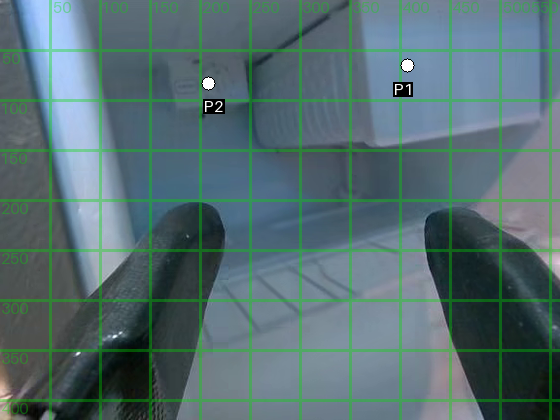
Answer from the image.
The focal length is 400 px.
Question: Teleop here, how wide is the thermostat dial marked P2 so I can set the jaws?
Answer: Approx. 1.3 inches.

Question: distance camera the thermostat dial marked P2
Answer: Approx. 16.7 inches.

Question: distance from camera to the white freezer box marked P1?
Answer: Approx. 11.3 inches.

